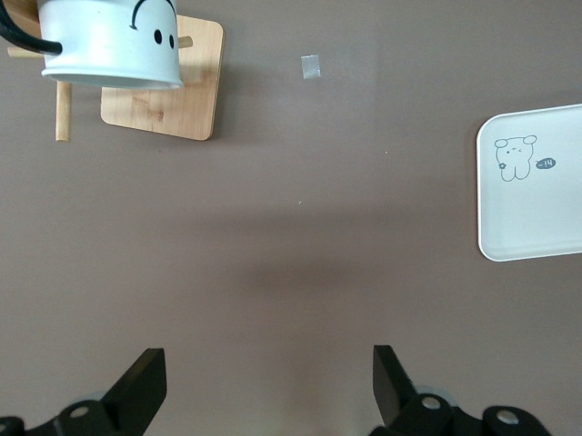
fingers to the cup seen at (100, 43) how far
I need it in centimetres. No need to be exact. I'd put it at 21 cm.
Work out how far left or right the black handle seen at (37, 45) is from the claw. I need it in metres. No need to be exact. 0.14 m left to line up with the black handle seen at (37, 45).
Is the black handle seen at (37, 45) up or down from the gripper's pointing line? In the gripper's own frame, pointing straight at the black handle seen at (37, 45) requires the gripper to move up.
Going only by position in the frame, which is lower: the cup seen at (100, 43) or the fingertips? In the frame, the fingertips appear lower than the cup seen at (100, 43).
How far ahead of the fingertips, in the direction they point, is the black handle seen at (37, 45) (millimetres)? Something like 61 mm.
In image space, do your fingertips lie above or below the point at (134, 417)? In the photo, the fingertips are above the point at (134, 417).
